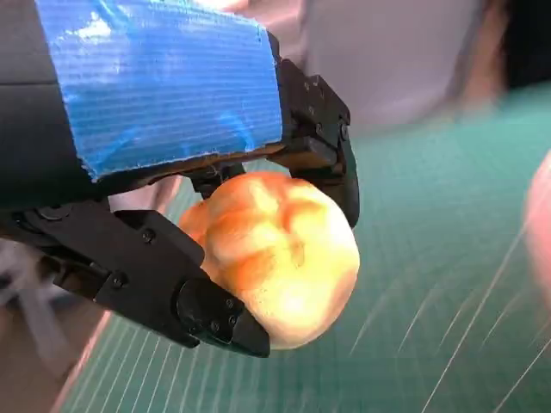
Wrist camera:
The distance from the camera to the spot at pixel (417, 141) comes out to 37 centimetres.
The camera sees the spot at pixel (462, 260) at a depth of 22 centimetres.
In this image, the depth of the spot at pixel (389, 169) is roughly 33 centimetres.
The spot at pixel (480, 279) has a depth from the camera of 21 centimetres.
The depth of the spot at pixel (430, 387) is 16 centimetres.
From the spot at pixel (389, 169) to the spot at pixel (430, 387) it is 22 centimetres.
